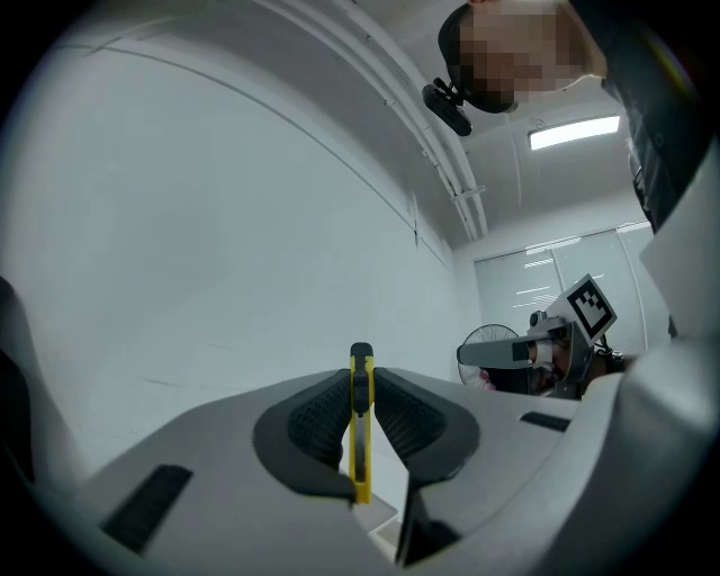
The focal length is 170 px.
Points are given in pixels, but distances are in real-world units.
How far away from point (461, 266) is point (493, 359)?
244.0cm

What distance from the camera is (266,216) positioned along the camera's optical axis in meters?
0.478

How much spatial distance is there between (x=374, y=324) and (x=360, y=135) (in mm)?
1415

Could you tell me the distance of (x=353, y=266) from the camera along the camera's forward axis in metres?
0.743

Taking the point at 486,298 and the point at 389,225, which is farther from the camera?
the point at 486,298

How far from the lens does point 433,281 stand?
4.791ft

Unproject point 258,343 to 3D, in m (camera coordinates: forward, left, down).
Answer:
(0.410, 0.276, 0.151)

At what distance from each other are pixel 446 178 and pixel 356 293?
1474 millimetres

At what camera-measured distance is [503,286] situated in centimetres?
177.9

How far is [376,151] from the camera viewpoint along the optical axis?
1203mm

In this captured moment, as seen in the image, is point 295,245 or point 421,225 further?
point 421,225

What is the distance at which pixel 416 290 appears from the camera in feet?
3.818

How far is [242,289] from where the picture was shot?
15.89 inches

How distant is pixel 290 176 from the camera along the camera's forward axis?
22.13 inches

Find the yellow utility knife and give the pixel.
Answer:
(361, 433)

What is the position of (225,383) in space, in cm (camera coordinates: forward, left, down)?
(32.4, 33.4, 23.6)

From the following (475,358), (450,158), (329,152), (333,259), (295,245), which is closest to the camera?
(475,358)

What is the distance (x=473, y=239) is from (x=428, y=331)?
1791 millimetres
